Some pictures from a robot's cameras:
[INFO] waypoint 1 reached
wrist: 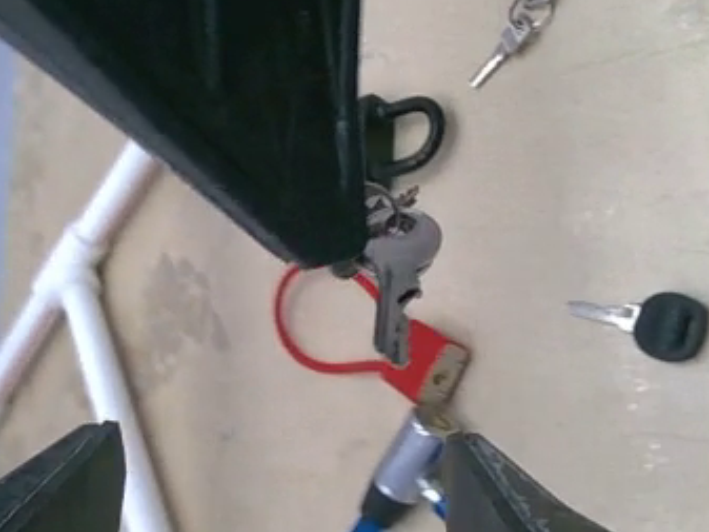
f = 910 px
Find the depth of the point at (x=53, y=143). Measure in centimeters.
80.8 centimeters
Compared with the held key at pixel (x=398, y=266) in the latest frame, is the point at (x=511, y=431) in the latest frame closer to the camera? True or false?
false
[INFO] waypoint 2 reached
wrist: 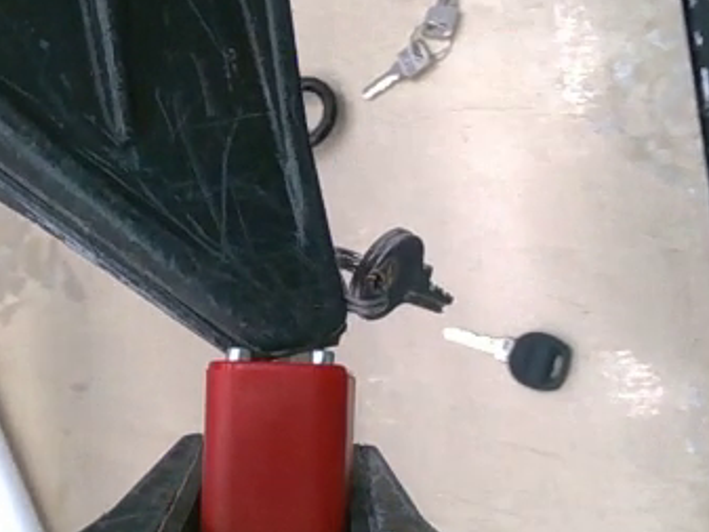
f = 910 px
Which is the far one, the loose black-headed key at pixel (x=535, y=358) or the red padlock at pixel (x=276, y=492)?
the loose black-headed key
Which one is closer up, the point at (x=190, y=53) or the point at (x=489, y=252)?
the point at (x=190, y=53)
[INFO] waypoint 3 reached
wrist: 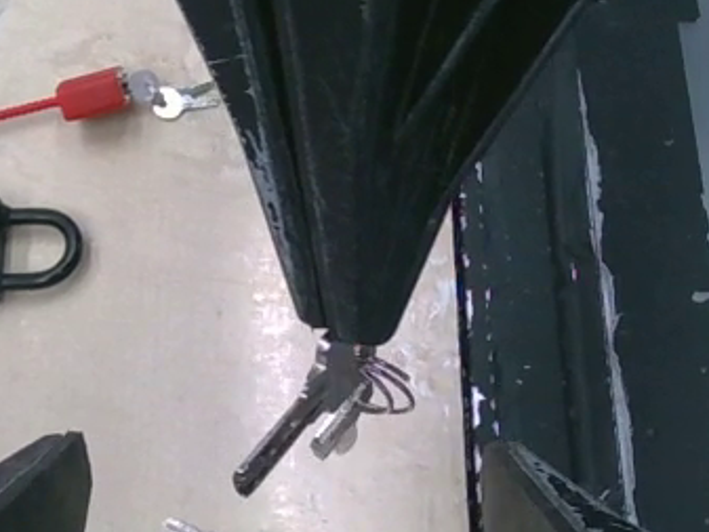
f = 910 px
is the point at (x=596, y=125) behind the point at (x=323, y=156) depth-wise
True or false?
true
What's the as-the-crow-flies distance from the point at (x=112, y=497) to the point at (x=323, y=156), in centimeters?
30.5 centimeters
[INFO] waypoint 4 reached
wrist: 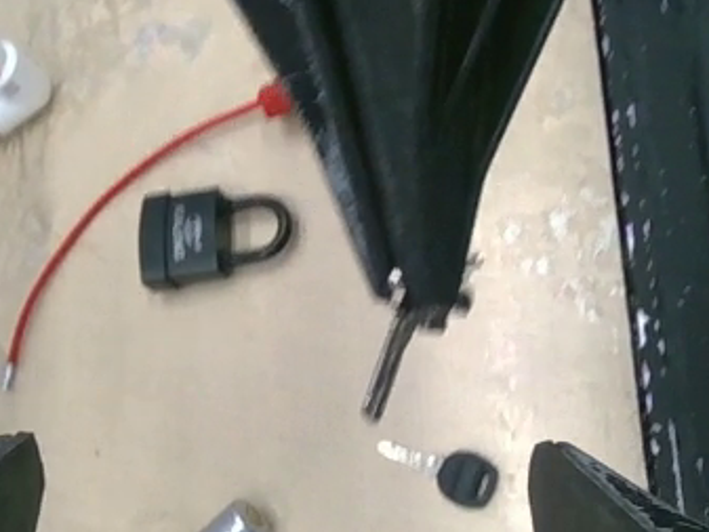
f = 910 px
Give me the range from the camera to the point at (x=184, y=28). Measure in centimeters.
59.7 centimeters
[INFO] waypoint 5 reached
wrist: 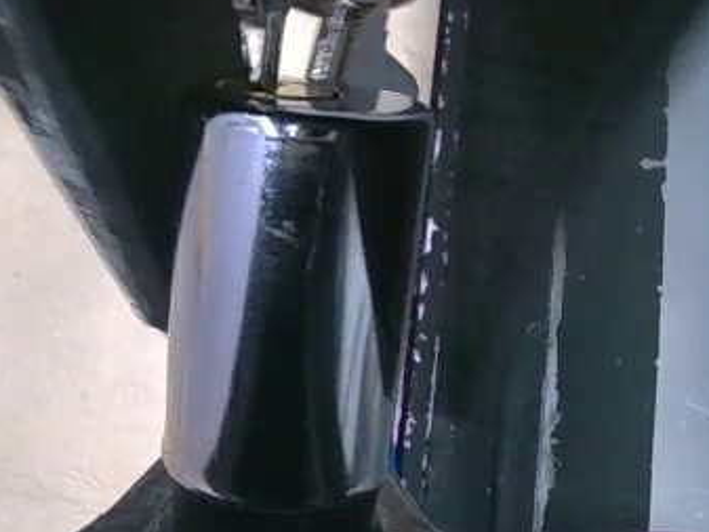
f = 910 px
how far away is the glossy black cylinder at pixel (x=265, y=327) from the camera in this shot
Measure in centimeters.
8.5 centimeters
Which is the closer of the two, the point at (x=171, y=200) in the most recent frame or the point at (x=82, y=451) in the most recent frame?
the point at (x=171, y=200) in the most recent frame
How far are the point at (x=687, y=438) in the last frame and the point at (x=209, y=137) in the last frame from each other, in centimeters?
36.7 centimeters
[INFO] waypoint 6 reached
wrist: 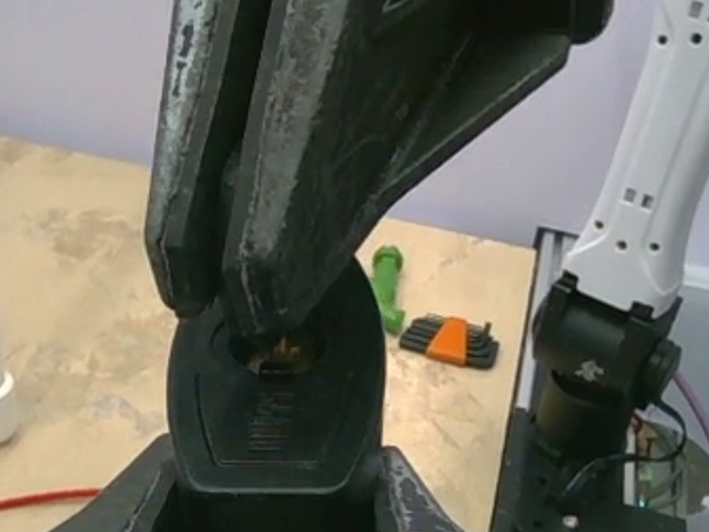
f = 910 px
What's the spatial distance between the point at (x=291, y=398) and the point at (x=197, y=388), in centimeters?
1.2 centimeters
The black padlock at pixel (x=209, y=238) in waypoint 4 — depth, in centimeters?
51.1 centimeters
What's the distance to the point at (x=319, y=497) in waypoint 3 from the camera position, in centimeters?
38.3 centimeters
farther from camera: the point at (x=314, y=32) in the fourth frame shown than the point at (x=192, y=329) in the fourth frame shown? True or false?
false
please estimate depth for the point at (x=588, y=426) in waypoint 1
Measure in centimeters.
36.9 centimeters
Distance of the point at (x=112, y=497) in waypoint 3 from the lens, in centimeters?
38.7 centimeters
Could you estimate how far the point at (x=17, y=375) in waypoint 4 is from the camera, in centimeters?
55.2 centimeters
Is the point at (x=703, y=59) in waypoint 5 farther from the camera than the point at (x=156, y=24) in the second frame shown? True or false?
true
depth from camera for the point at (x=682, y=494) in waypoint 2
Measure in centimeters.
39.6 centimeters
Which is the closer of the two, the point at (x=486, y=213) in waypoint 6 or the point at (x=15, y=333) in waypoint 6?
the point at (x=15, y=333) in waypoint 6
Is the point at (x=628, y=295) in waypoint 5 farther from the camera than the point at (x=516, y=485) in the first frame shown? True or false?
true
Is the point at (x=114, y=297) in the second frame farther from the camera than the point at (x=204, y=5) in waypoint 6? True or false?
true
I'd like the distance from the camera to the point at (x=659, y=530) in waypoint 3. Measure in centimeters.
36.5 centimeters
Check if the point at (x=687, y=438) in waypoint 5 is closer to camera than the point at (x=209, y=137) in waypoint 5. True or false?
false
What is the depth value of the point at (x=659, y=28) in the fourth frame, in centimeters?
48.9 centimeters
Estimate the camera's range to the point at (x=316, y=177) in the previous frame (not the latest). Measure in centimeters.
8.2 centimeters
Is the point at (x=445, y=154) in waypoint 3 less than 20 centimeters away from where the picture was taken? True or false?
true
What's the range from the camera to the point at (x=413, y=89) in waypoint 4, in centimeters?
14.9 centimeters
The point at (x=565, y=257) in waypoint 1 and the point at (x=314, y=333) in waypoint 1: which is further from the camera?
the point at (x=314, y=333) in waypoint 1
